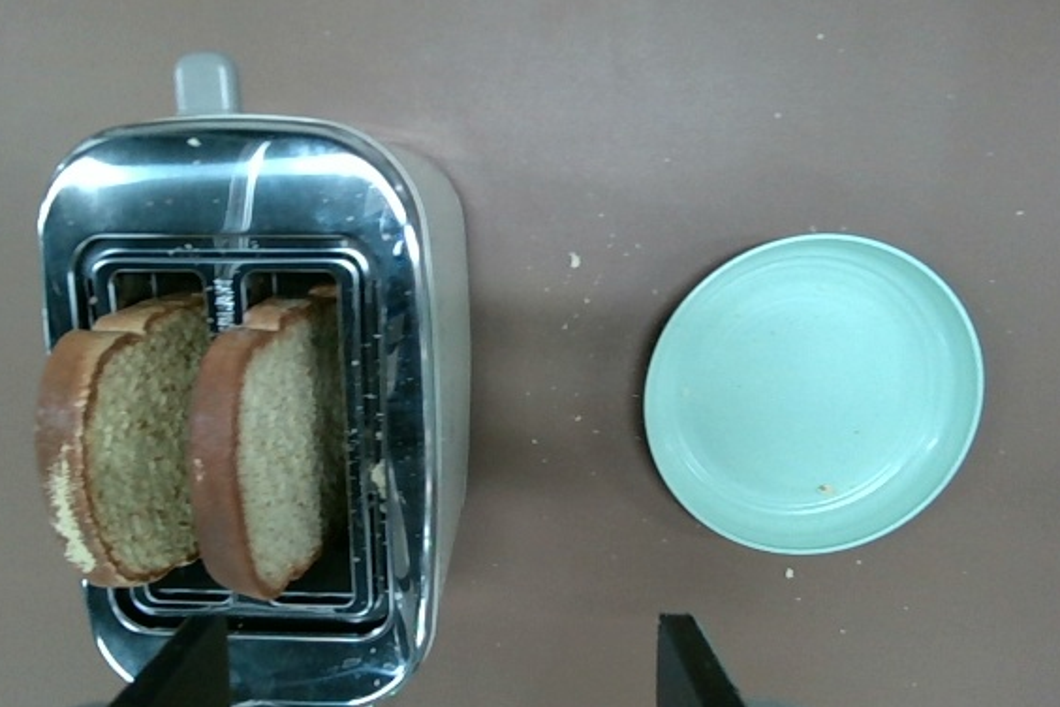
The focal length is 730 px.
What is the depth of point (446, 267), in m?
0.332
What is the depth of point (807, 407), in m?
0.451
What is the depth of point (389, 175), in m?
0.266
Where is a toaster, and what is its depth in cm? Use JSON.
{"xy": [241, 209], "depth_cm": 26.5}
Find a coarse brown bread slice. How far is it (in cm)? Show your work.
Location: (115, 393)
Edge pixels: (111, 586), (126, 310)
Size in pixels = √((126 − 111)² + (586 − 310)²) = 276 px
Actual size ≈ 10.0 cm
Depth = focal length × actual size ÷ size in pixels = 730 × 10.0 ÷ 276 = 26.4 cm
